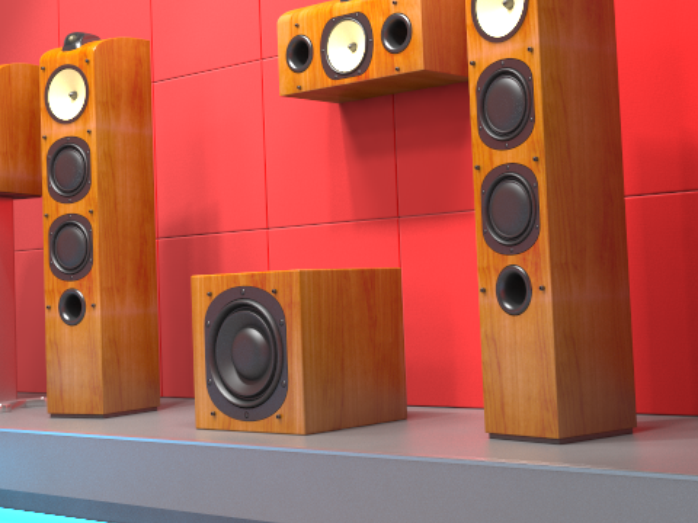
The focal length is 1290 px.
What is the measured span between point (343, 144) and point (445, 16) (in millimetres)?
561

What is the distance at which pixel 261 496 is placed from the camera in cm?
265

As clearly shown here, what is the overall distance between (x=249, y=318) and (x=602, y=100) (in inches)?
36.9

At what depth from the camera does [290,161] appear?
3704mm

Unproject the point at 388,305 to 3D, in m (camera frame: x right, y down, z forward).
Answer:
(0.09, 0.10, 3.04)

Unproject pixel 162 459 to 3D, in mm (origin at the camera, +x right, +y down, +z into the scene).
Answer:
(-409, 434, 2861)

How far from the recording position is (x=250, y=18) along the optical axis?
3810 millimetres

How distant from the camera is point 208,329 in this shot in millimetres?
3021

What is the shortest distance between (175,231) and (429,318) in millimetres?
1049

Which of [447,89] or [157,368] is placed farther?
[157,368]

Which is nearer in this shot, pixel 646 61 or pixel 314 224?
pixel 646 61

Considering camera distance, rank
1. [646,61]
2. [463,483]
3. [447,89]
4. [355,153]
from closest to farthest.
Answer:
[463,483] < [646,61] < [447,89] < [355,153]

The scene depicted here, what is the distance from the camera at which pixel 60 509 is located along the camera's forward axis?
346cm

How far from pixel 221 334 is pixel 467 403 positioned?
69 centimetres

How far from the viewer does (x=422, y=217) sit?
133 inches

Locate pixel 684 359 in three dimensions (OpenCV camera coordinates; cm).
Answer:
(75, 22, 287)

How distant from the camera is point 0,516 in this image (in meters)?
3.48

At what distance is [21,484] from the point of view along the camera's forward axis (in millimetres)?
3225

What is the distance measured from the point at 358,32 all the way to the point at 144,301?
970 millimetres

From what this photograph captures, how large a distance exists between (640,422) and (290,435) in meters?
0.76

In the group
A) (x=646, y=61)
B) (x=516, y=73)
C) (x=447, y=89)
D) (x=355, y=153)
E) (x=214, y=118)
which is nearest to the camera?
(x=516, y=73)

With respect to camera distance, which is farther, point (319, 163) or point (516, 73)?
point (319, 163)

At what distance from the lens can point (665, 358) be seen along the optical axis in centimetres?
290
